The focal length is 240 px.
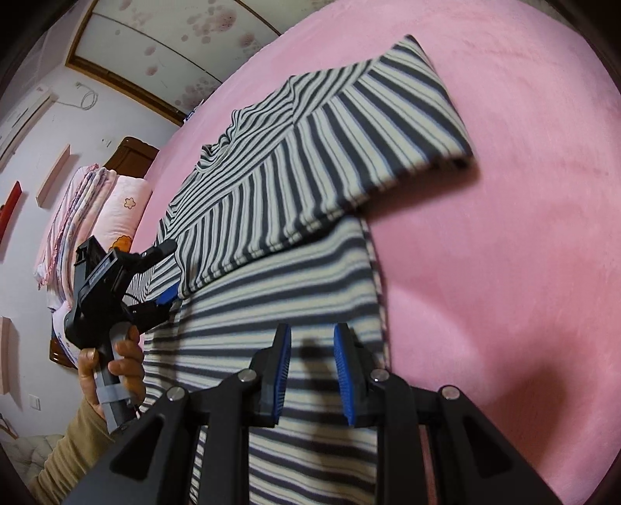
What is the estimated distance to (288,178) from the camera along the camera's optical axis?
0.191 metres

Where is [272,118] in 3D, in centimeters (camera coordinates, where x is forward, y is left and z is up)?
(25.9, 5.0, 19.1)

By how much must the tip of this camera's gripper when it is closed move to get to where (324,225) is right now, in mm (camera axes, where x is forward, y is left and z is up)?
(22, -7, 64)

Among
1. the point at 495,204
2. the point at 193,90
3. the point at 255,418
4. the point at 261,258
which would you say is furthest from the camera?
the point at 193,90

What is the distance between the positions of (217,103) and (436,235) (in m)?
1.048

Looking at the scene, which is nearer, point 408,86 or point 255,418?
point 255,418

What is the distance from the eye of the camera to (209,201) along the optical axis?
30.2cm

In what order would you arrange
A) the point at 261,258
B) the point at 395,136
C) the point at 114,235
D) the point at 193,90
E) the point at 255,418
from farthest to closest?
the point at 193,90, the point at 114,235, the point at 261,258, the point at 395,136, the point at 255,418

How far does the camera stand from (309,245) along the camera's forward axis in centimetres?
16.0

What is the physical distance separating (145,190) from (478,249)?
1.309 meters

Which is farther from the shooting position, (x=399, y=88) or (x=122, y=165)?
(x=122, y=165)

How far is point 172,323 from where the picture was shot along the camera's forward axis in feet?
0.885

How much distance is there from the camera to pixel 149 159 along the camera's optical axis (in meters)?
1.481

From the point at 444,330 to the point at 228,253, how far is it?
192 mm

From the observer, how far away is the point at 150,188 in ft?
3.214

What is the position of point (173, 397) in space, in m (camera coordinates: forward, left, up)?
(0.062, 0.047, -0.044)

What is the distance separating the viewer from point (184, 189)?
418mm

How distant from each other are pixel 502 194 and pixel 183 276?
12.62 inches

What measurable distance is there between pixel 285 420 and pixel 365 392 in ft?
0.269

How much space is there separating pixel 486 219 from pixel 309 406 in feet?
0.454

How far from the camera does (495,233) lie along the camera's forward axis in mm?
88

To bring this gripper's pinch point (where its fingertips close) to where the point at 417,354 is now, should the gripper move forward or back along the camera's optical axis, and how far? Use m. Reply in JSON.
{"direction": "back", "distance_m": 0.030}

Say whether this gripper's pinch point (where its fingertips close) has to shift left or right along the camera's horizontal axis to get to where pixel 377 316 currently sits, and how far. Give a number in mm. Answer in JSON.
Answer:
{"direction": "right", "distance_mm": 31}

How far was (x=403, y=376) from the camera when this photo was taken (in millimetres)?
99

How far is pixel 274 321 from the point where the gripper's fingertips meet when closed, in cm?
3.8

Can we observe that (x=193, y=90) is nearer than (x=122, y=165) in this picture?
No

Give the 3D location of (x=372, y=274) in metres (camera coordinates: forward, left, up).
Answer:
(0.122, -0.031, -0.004)
